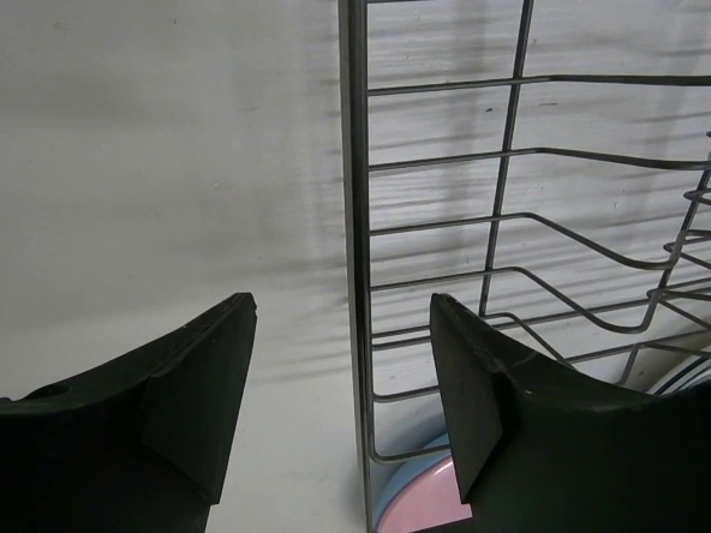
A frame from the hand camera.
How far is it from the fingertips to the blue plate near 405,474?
23.4 cm
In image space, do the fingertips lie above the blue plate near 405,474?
yes
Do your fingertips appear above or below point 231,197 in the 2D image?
below
